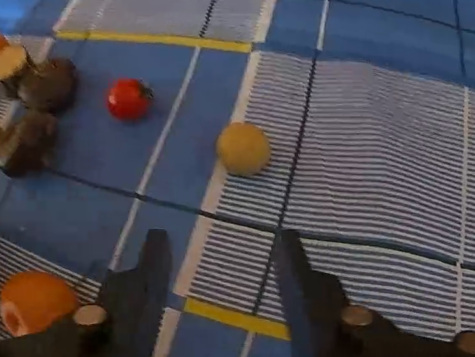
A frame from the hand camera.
Question: From this vantage point, how far off is the small red tomato?
1: 222 millimetres
2: 152 millimetres
Answer: 1

Question: Determine whether the small red tomato is wider than 40 millimetres.
1: Yes
2: No
Answer: 2

